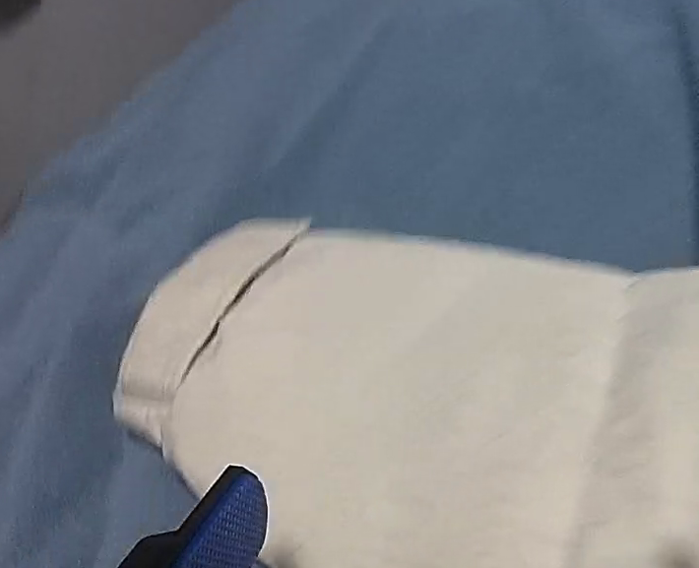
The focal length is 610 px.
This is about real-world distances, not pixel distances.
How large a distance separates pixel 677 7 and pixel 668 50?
2.29 inches

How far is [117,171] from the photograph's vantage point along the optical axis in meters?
0.383

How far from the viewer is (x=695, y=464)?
14.0 centimetres

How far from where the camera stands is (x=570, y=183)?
25.6 centimetres

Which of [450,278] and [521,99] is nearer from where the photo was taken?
[450,278]

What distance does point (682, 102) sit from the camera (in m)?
0.271

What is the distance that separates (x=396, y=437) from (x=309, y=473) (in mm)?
28

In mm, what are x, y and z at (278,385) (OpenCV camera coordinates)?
(-24, 33, 200)

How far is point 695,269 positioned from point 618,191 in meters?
0.062

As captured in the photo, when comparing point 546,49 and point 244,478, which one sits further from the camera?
point 546,49

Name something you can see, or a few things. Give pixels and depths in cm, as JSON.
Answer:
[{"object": "blue blanket", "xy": [612, 53], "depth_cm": 31.3}, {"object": "cream jacket", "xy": [612, 448], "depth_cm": 15.3}]

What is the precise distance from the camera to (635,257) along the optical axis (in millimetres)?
219

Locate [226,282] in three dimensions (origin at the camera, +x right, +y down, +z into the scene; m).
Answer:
(-0.048, -0.001, 0.236)

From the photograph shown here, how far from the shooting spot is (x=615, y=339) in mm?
181

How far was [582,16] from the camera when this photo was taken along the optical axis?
1.136 feet

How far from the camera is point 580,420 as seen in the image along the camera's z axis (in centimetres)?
16.2

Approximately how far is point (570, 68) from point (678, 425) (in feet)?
0.767

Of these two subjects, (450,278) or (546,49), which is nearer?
(450,278)
